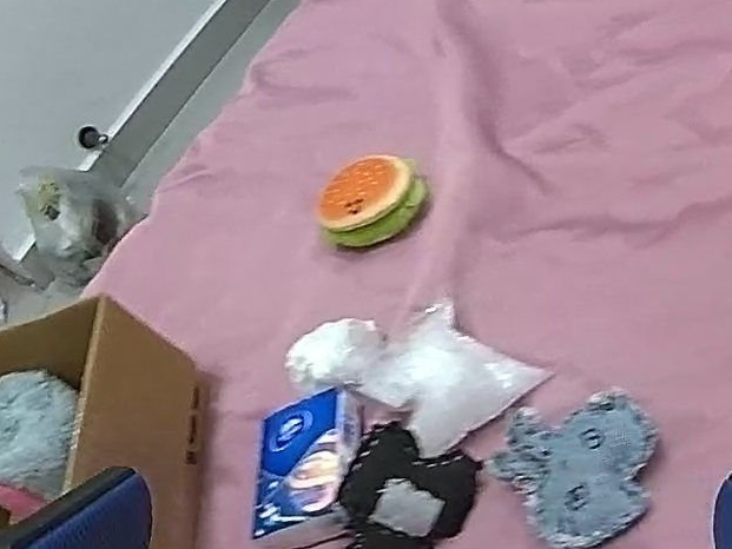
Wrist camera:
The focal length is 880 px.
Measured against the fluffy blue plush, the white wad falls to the right in the image.
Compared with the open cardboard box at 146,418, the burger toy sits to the right in the photo.
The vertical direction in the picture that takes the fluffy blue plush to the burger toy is up.
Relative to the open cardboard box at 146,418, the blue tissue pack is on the right in the image.
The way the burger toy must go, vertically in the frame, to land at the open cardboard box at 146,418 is down.
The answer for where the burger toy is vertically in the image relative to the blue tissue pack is up.
